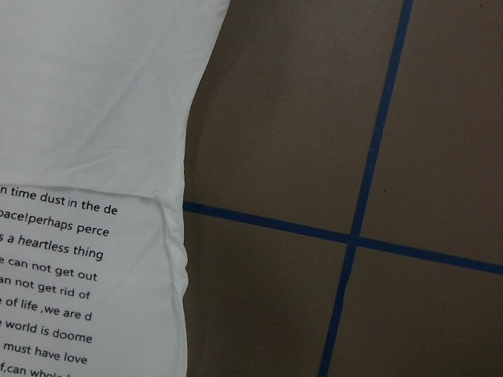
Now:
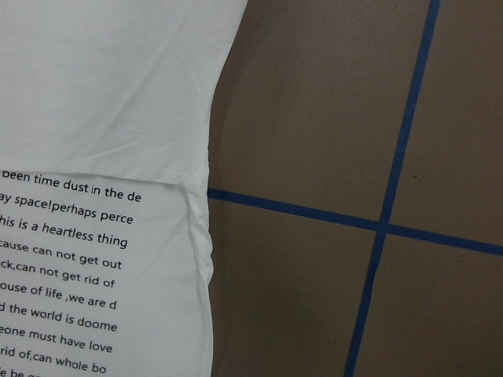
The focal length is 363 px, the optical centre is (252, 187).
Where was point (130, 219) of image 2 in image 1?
[107, 232]
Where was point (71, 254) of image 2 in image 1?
[47, 266]
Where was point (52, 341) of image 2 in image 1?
[26, 352]
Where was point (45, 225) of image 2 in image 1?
[22, 238]
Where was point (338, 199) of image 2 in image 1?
[310, 213]
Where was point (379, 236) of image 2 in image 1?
[350, 248]
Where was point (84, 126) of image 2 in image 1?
[61, 139]
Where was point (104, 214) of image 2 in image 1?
[80, 227]
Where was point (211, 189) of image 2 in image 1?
[187, 202]
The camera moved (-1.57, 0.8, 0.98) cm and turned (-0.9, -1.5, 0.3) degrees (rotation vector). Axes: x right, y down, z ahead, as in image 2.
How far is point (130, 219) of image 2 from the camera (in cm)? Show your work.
Match in image 1: (107, 232)
Lens distortion: small
With the camera's turn undone = (107, 232) rotated by (0.9, 1.5, -0.3) degrees = (118, 227)
Parallax in x = 118 - 130 = -12 px
Pixels from centre = 118 - 252 = -134 px
Depth = (focal length · move right - pixels from centre · move ahead) / parallax = (363 · (-1.57) - (-134) · 0.98) / (-12) = (-569.91 - (-131.32)) / (-12) = -438.59 / (-12) = 36.5 cm
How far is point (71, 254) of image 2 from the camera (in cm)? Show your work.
Match in image 1: (47, 266)
Lens distortion: small
With the camera's turn undone = (47, 266) rotated by (0.9, 1.5, -0.3) degrees = (60, 260)
Parallax in x = 60 - 71 = -11 px
Pixels from centre = 60 - 252 = -192 px
Depth = (focal length · move right - pixels from centre · move ahead) / parallax = (363 · (-1.57) - (-192) · 0.98) / (-11) = (-569.91 - (-188.16)) / (-11) = -381.75 / (-11) = 34.7 cm
